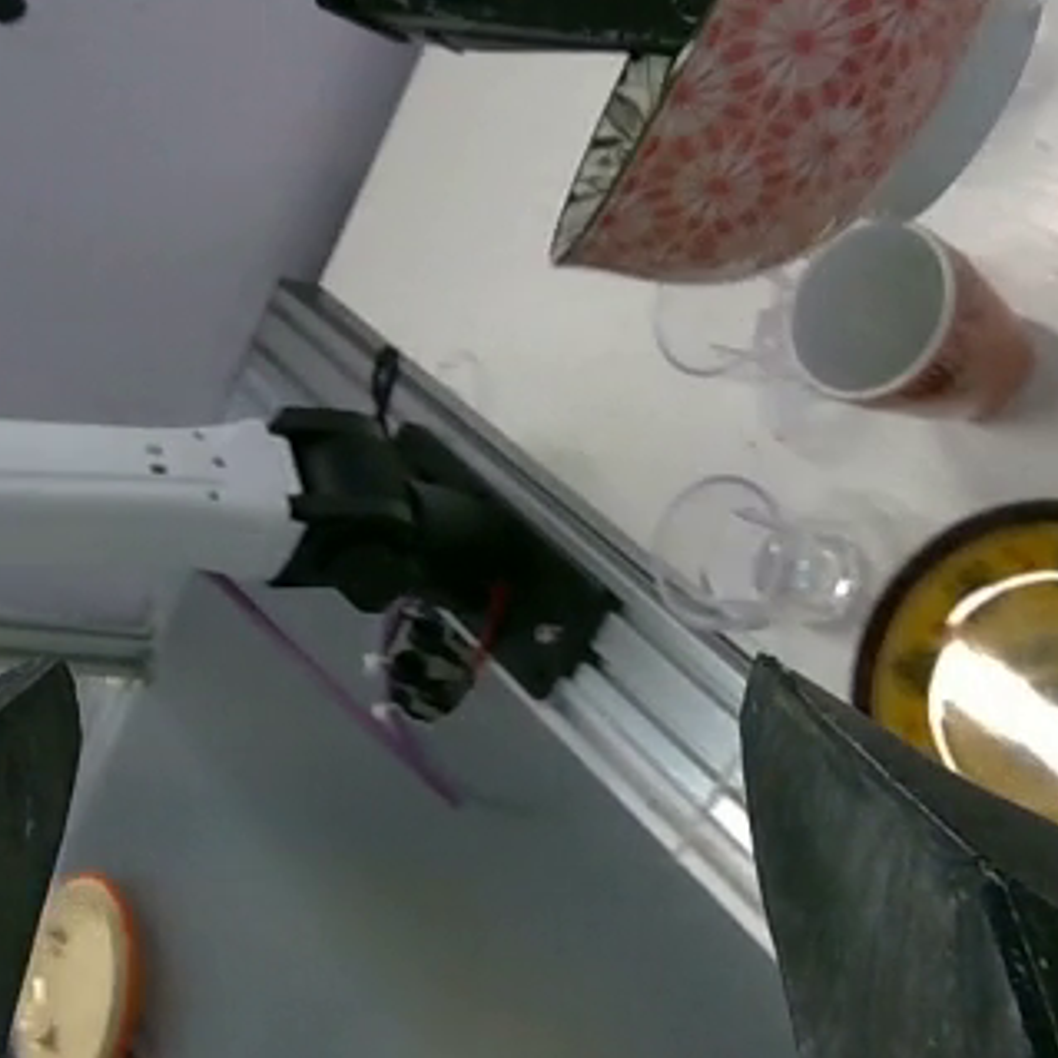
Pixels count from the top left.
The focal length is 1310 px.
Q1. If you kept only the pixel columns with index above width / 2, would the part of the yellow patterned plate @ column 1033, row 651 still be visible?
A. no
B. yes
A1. B

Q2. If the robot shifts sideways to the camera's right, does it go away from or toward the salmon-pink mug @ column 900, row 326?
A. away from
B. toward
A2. B

